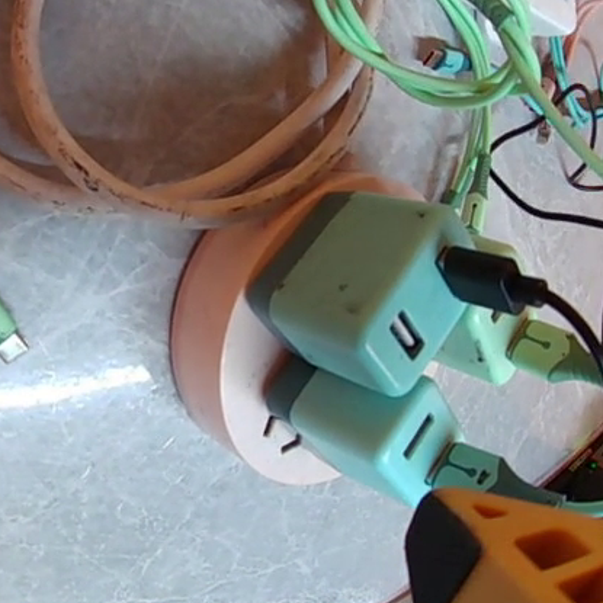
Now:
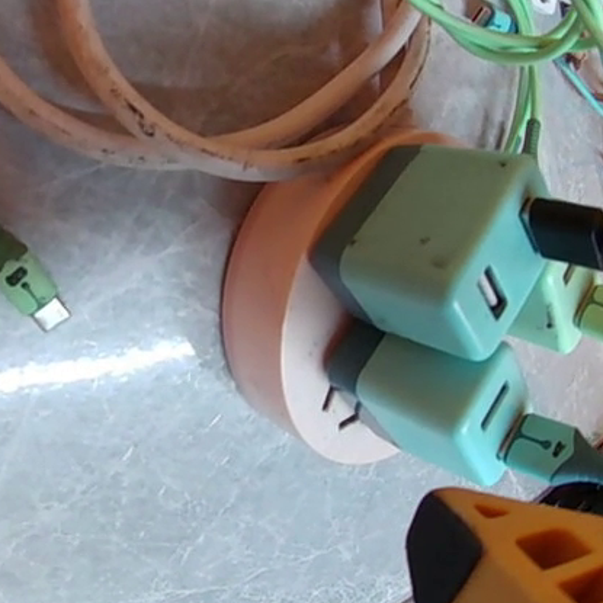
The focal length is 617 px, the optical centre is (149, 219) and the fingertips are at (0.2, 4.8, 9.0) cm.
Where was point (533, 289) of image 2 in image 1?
[455, 329]
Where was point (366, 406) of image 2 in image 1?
[302, 434]
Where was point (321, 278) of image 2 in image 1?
[257, 317]
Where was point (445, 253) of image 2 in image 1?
[358, 300]
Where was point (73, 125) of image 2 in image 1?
[27, 179]
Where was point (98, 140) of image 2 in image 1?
[49, 192]
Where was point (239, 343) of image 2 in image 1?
[186, 373]
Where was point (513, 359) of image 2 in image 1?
[437, 393]
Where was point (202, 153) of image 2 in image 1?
[142, 205]
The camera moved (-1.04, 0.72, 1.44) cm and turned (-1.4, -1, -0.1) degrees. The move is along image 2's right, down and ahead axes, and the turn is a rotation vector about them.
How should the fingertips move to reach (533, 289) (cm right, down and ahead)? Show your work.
In image 1: (455, 329)
Lens distortion: too large to triangulate
Depth by eye ≈ 12.3 cm
Right of the camera ≈ 9.1 cm
Down from the camera ≈ 1.7 cm
Offset = (right, down, depth) - fingertips = (9.1, 1.7, 12.3) - (0.2, 4.8, 9.0) = (8.9, -3.1, 3.3) cm
Is that point where the fingertips would close? no
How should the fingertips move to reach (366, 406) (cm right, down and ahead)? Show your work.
In image 1: (302, 434)
Lens distortion: too large to triangulate
Depth by eye ≈ 13.8 cm
Right of the camera ≈ 5.3 cm
Down from the camera ≈ 4.5 cm
Offset = (right, down, depth) - fingertips = (5.3, 4.5, 13.8) - (0.2, 4.8, 9.0) = (5.1, -0.3, 4.8) cm
Is that point where the fingertips would close? no
